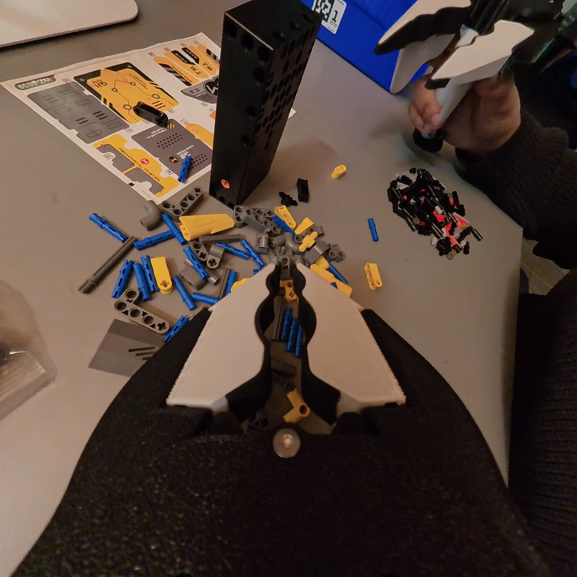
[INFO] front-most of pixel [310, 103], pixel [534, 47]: Pixel [534, 47]
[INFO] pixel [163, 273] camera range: 147 mm
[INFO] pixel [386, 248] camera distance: 233 mm
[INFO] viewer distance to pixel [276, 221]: 182 mm
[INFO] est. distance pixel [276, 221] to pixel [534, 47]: 229 mm
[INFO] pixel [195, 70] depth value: 233 mm
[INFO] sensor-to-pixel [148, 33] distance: 230 mm
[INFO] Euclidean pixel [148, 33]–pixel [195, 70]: 54 mm
